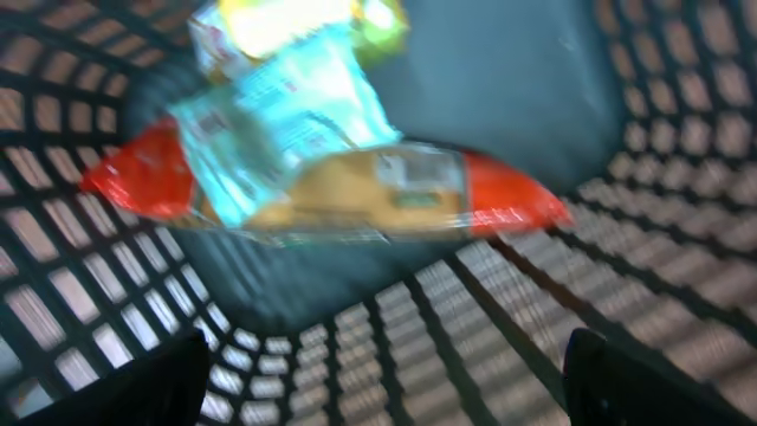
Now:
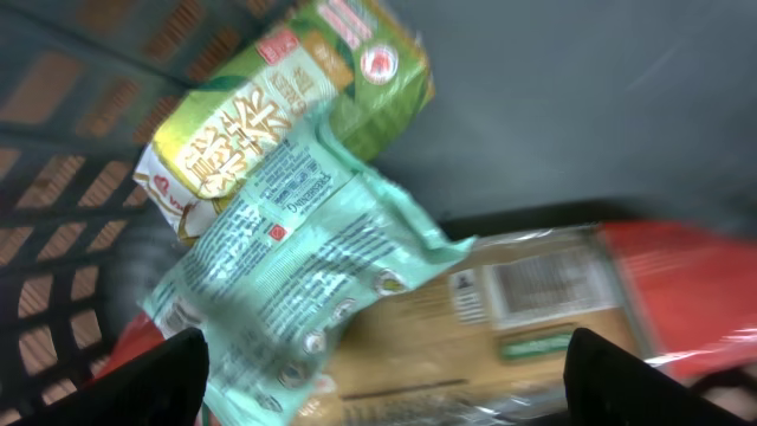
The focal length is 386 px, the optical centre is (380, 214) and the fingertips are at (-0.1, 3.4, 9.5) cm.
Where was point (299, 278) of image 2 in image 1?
[297, 119]
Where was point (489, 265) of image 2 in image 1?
[402, 157]
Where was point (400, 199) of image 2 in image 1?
[370, 94]
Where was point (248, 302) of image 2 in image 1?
[261, 124]
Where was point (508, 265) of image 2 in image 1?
[412, 160]
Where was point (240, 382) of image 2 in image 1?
[235, 172]
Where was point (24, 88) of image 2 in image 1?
out of view
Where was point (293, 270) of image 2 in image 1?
[295, 114]
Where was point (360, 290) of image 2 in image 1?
[331, 137]
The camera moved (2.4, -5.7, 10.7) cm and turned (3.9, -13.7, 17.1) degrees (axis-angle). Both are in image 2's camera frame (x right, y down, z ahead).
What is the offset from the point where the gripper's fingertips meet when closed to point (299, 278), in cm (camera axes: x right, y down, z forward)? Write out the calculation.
Same point in image 1: (297, 119)
Lens distortion: small
With the camera's turn undone = (297, 119) rotated by (-3.9, 13.7, -17.1) degrees = (370, 162)
Shift in y = 162 − 278 = -116 px
Pixels from centre = 162 − 214 = -52 px
Depth = (focal length × move down − pixels from centre × move ahead) ÷ shift = (386 × (-5.7) − (-52) × 10.7) ÷ (-116) = (-2200.2 − (-556.4)) ÷ (-116) = -1643.8 ÷ (-116) = 14.2 cm
Right of the camera = (x − centre x) × depth ÷ focal length = (299 − 380) × 14.2 ÷ 386 = -3.0 cm
Down from the camera = (y − centre y) × depth ÷ focal length = (278 − 214) × 14.2 ÷ 386 = 2.4 cm
From the fingertips = (right, down, depth) − fingertips = (-3.0, 2.4, 14.2) − (-0.1, 3.4, 9.5) = (-2.9, -1.0, 4.7) cm
Would closing now pinch that exact spot? no
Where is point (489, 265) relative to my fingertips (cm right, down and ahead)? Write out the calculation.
Same point in image 1: (402, 157)
Lens distortion: small
With the camera's turn undone = (402, 157) rotated by (-3.9, 13.7, -17.1) degrees = (481, 164)
Shift in y = 164 − 265 = -101 px
Pixels from centre = 164 − 214 = -50 px
Depth = (focal length × move down − pixels from centre × move ahead) ÷ shift = (386 × (-5.7) − (-50) × 10.7) ÷ (-101) = (-2200.2 − (-535)) ÷ (-101) = -1665.2 ÷ (-101) = 16.5 cm
Right of the camera = (x − centre x) × depth ÷ focal length = (489 − 380) × 16.5 ÷ 386 = 4.7 cm
Down from the camera = (y − centre y) × depth ÷ focal length = (265 − 214) × 16.5 ÷ 386 = 2.2 cm
From the fingertips = (right, down, depth) − fingertips = (4.7, 2.2, 16.5) − (-0.1, 3.4, 9.5) = (4.8, -1.2, 7.0) cm
Would closing now pinch that exact spot? no
